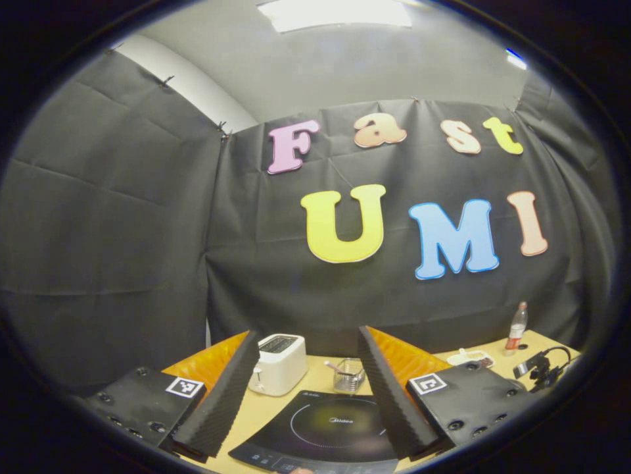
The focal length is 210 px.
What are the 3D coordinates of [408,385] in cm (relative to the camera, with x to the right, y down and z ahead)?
(4.3, 7.4, 6.4)

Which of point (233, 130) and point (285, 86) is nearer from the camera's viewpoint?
point (233, 130)

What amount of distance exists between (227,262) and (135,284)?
0.466 metres

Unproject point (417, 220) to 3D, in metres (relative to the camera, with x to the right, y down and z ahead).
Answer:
(0.408, -0.074, 0.772)

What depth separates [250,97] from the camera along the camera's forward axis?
2.323 meters

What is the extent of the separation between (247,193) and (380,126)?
31.64 inches

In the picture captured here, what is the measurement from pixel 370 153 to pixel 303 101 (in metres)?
2.353

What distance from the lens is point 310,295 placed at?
826 mm

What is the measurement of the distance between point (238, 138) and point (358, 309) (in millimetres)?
1338

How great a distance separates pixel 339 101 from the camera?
235.2 centimetres

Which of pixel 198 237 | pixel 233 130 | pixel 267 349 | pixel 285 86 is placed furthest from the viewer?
pixel 285 86

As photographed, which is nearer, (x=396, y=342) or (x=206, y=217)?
(x=396, y=342)

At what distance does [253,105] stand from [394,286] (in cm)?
324.6

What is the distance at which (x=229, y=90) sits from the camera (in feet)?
6.987

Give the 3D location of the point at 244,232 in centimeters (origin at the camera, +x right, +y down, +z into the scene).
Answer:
(-34.3, -2.4, 97.1)

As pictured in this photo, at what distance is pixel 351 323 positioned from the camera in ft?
2.478

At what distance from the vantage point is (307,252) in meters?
0.869

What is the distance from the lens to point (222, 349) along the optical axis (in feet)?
0.346

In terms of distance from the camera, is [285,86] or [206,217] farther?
[285,86]

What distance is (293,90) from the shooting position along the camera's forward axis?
7.319ft

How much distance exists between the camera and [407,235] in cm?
77.0

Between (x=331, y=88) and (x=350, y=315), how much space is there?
2933mm

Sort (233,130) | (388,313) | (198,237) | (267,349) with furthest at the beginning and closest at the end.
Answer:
(233,130), (198,237), (388,313), (267,349)
